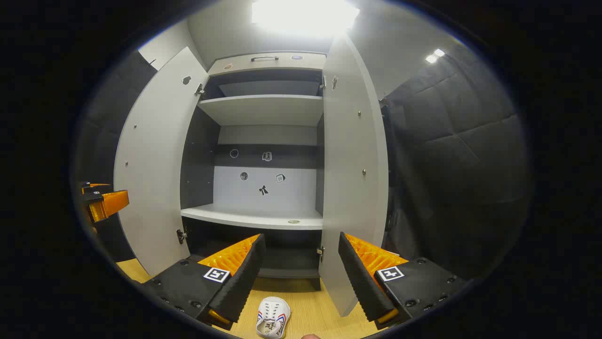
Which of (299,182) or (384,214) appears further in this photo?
(299,182)

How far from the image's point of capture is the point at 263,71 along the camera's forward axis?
1.482ft

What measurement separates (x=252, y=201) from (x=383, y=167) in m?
0.60

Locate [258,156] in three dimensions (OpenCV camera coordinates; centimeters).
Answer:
(-19.6, -8.7, 65.4)

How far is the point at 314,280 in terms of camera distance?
37.8 cm

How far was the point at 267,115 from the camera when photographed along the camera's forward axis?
568 mm

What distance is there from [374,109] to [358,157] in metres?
0.08

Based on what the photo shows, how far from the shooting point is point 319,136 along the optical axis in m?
0.61

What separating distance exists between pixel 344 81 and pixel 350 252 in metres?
0.33

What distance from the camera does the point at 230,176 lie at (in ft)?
2.08

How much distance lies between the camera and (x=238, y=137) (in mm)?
648

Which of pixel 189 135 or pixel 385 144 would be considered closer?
pixel 385 144

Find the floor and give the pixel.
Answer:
(310, 306)

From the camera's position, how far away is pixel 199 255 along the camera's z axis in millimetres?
366

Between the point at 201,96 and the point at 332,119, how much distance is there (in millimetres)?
494

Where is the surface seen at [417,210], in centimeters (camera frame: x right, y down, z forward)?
(72.2, 26.3, 69.7)

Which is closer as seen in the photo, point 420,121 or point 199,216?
point 199,216

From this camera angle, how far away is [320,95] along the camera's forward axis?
1.632 feet
